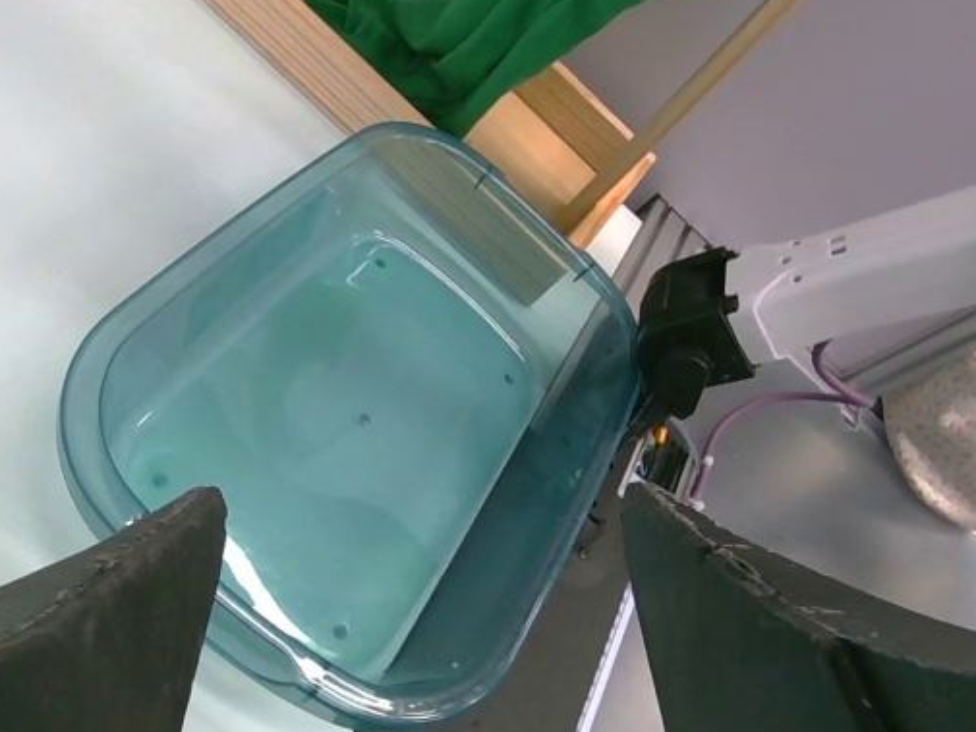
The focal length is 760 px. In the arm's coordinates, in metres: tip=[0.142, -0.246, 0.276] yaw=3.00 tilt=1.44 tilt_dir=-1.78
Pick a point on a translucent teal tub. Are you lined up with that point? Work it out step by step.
Translucent teal tub: at (381, 358)
Going straight down, the gripper lands at: (154, 712)
Gap right in the picture ≈ 0.109 m
Gap up in the picture ≈ 0.238 m
Picture right, in the arm's axes = (cos(yaw), sin(yaw)) = (cos(3.00), sin(3.00)) = (-0.990, 0.141)
Picture up, in the arm's axes = (-sin(yaw), cos(yaw)) = (-0.141, -0.990)
Move = gap right × picture right + gap up × picture up = 0.109 × (-0.990, 0.141) + 0.238 × (-0.141, -0.990) = (-0.141, -0.220) m
Target = tip + move = (0.142, -0.246) + (-0.141, -0.220) = (0.001, -0.466) m
Distance to move = √((-0.141)² + (-0.220)²) = 0.261 m
Lined up (within 0.02 m)? 0.261 ≥ 0.02, so no
